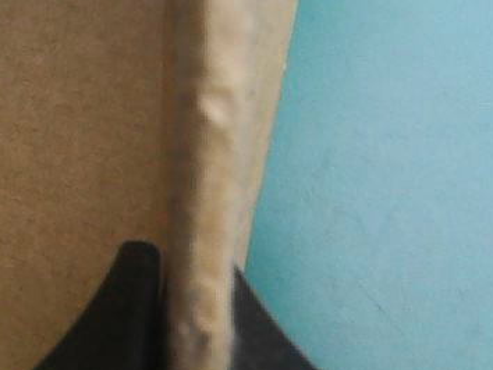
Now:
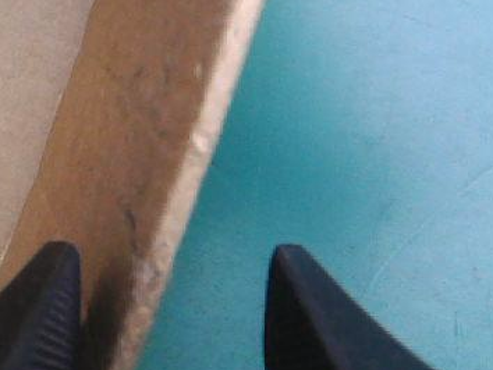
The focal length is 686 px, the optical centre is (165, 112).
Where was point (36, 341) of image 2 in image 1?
on the gripper
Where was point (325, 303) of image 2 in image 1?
on the gripper
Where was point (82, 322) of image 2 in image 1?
on the gripper
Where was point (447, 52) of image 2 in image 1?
out of view
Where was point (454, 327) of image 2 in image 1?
out of view
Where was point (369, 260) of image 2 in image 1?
out of view
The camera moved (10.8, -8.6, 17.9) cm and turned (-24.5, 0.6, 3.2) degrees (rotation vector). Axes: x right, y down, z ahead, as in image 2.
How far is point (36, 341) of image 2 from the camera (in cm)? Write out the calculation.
Same point in image 1: it moves with the camera, so can't triangulate
Depth ≈ 8.8 cm
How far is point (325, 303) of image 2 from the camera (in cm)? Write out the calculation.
Same point in image 1: it moves with the camera, so can't triangulate
Depth ≈ 9.6 cm
